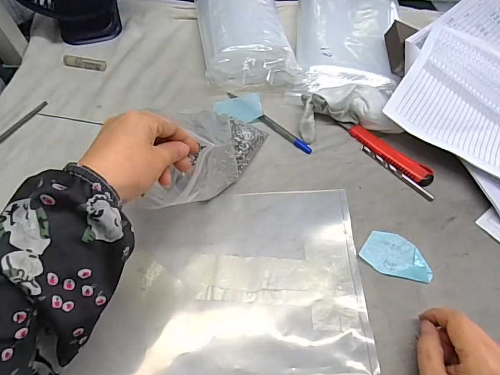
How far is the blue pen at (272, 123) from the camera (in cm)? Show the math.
Edges: (227, 92), (311, 152)
Physical size across the view: about 13.4 cm
Size in pixels = sqrt((311 - 227)^2 + (152 - 92)^2) = 103 px
Focal length: about 350 px
Distance from the camera = focal length * physical size / size in pixels = 350 * 13.4 / 103 = 45.5 cm
